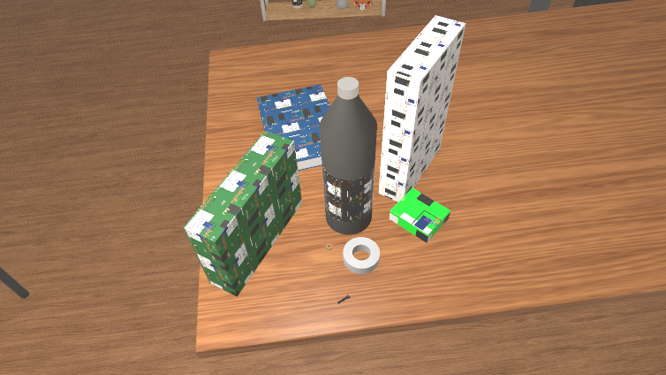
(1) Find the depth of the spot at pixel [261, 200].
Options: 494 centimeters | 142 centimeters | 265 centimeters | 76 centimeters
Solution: 76 centimeters
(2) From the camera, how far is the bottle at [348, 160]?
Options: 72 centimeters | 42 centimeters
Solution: 72 centimeters
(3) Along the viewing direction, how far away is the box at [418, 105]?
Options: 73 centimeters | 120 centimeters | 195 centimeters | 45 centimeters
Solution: 73 centimeters
